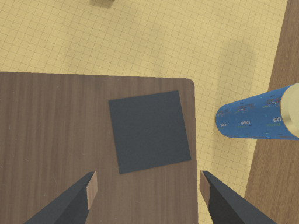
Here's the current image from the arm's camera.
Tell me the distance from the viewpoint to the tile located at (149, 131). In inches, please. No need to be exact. I'd say 11 inches.
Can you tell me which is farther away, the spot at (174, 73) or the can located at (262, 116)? It would be the spot at (174, 73).
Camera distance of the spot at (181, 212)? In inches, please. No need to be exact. Approximately 11 inches.
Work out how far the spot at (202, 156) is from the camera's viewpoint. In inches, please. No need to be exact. Roughly 11 inches.
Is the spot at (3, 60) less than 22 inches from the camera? yes
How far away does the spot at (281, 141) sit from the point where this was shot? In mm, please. Depth: 1141 millimeters.
